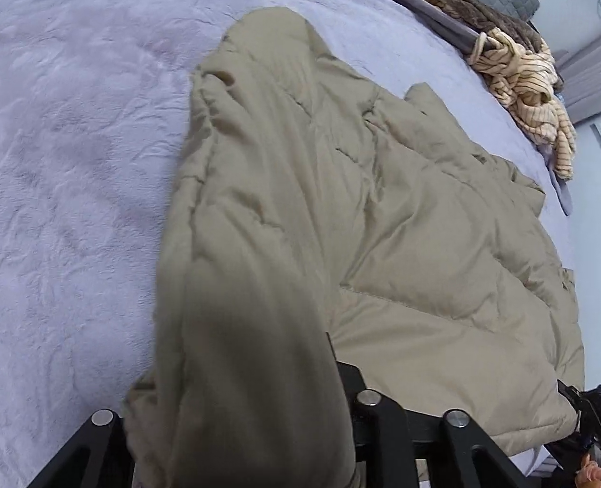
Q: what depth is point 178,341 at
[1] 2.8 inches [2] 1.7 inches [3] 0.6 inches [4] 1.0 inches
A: 1
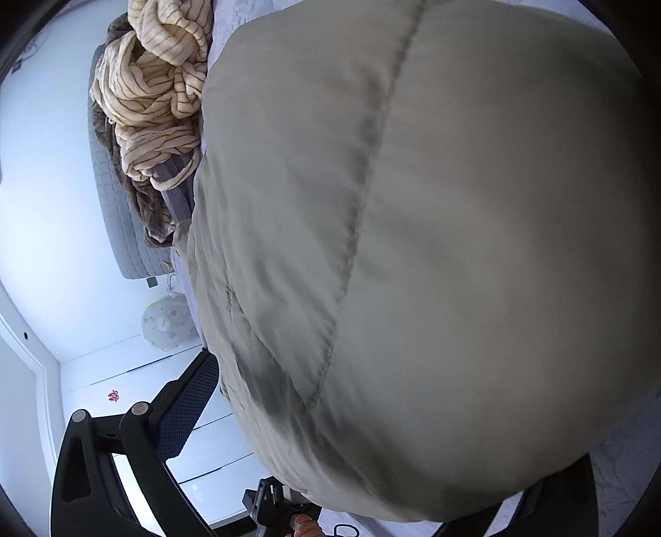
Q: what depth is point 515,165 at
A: 1.1 inches
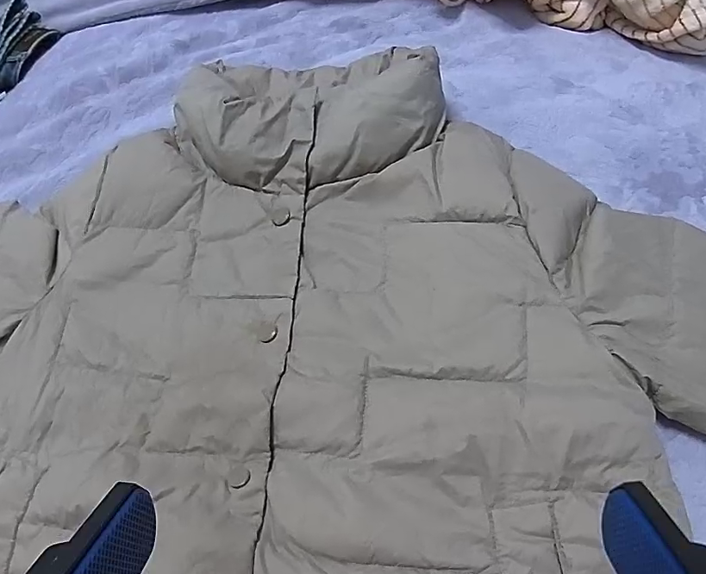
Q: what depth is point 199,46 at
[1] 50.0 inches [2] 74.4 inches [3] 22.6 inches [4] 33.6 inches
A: 3
